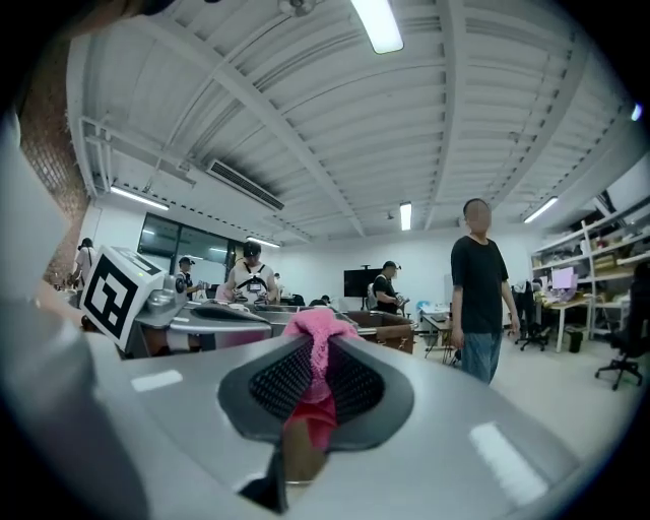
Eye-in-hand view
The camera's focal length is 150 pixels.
[request] Looking at this photo, what's the depth of the surface at (259, 359), in centimetres? Tell me briefly.
[reply] 6.1 cm from the camera.
[request] Compute the norm of the vector from the surface at (259, 359) to the surface at (247, 366). Give it in centimetres. Tell me briefly.
[reply] About 0.7 cm.
[request] Tell me the distance from the viewpoint to the surface at (247, 366). Give it in centimetres. Tell me briefly.
[reply] Maybe 5.5 cm.
